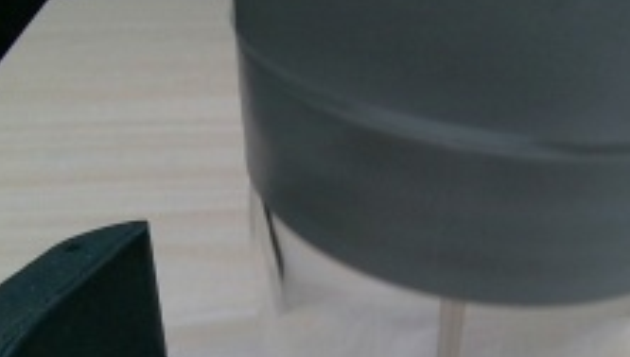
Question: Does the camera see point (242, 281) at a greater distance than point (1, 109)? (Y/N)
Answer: N

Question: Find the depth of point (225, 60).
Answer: 15.7 inches

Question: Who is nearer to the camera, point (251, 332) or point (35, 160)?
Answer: point (251, 332)

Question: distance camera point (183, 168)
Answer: 11.6 inches

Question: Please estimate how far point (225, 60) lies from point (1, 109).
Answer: 4.9 inches

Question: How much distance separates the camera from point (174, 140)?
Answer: 12.5 inches

